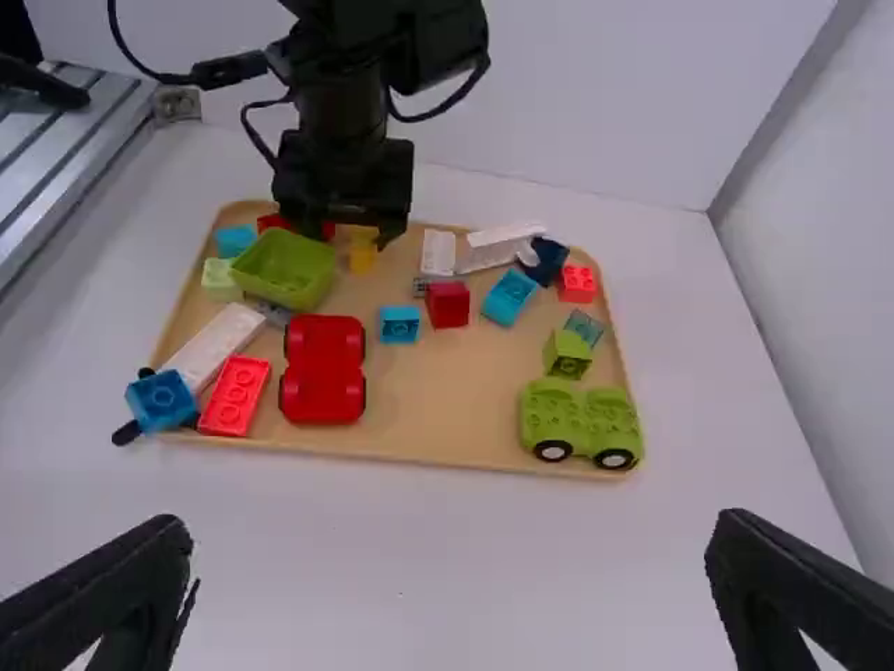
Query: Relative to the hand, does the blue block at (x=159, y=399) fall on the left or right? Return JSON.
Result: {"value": "left"}
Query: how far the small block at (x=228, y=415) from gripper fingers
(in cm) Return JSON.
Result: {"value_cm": 32.3}
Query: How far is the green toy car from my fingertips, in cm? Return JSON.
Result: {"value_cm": 33.2}
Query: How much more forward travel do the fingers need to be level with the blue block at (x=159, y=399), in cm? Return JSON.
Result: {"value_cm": 24.0}
